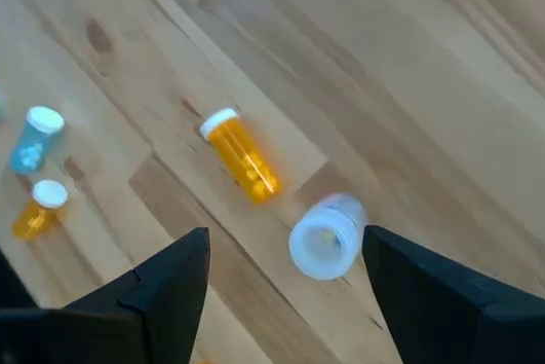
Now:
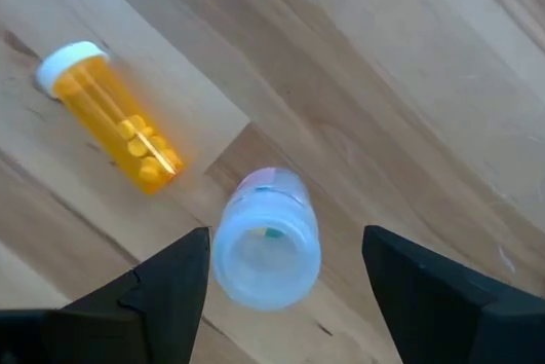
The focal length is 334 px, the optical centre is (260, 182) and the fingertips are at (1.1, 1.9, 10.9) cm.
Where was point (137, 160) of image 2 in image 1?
[251, 182]
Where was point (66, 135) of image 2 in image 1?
[209, 163]
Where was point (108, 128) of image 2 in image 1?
[235, 160]
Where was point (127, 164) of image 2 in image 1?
[245, 184]
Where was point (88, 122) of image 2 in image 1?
[224, 156]
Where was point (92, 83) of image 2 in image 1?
[229, 133]
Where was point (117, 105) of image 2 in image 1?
[242, 146]
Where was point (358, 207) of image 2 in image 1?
[405, 227]
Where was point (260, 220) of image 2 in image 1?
[318, 224]
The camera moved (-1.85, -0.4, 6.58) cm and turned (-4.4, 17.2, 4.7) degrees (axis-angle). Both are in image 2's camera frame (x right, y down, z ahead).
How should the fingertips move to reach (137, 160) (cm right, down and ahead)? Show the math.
Match in image 1: (251, 182)
Lens distortion: small
Without the rotation = (251, 182) rotated by (4.4, -17.2, -4.7) degrees = (145, 161)
Disparity in x = 145 - 137 = 8 px, too small to triangulate
Estimated depth ≈ 14.4 cm
Right of the camera = (x - centre x) * depth / focal length = (137 - 260) * 14.4 / 334 = -5.3 cm
Down from the camera = (y - centre y) * depth / focal length = (160 - 182) * 14.4 / 334 = -0.9 cm
Offset = (right, down, depth) - fingertips = (-5.3, -0.9, 14.4) - (1.1, 1.9, 10.9) = (-6.4, -2.8, 3.5) cm
Would the fingertips close on that exact spot? no
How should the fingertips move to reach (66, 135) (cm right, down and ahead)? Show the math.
Match in image 1: (209, 163)
Lens distortion: small, but the shift is too small to rely on once the turn is undone
Estimated depth ≈ 15.3 cm
Right of the camera = (x - centre x) * depth / focal length = (66 - 260) * 15.3 / 334 = -8.9 cm
Down from the camera = (y - centre y) * depth / focal length = (135 - 182) * 15.3 / 334 = -2.2 cm
Offset = (right, down, depth) - fingertips = (-8.9, -2.2, 15.3) - (1.1, 1.9, 10.9) = (-10.0, -4.1, 4.4) cm
Would the fingertips close on that exact spot? no
